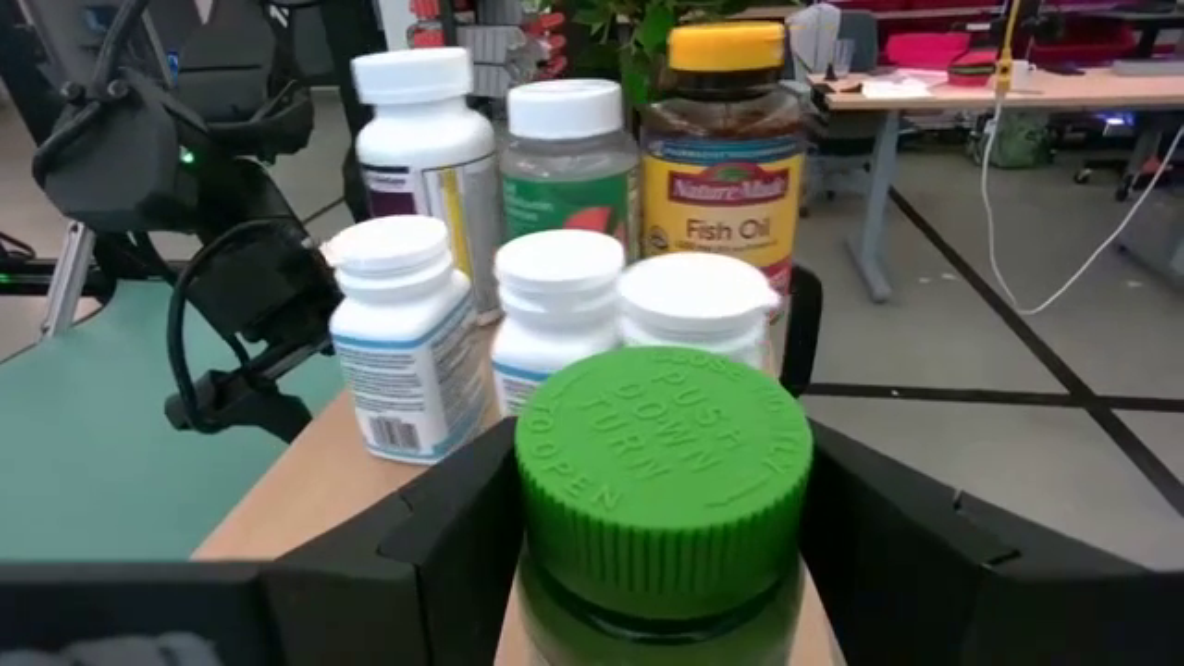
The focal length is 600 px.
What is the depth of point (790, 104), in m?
0.260
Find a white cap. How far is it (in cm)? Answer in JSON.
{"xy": [568, 108], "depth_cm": 24.8}
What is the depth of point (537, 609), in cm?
9.1
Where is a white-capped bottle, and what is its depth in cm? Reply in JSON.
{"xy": [400, 324], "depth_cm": 20.0}
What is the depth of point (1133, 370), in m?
2.023
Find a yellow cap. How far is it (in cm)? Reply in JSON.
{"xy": [716, 47], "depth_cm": 24.3}
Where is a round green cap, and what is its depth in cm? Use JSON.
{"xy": [663, 443], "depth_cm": 8.5}
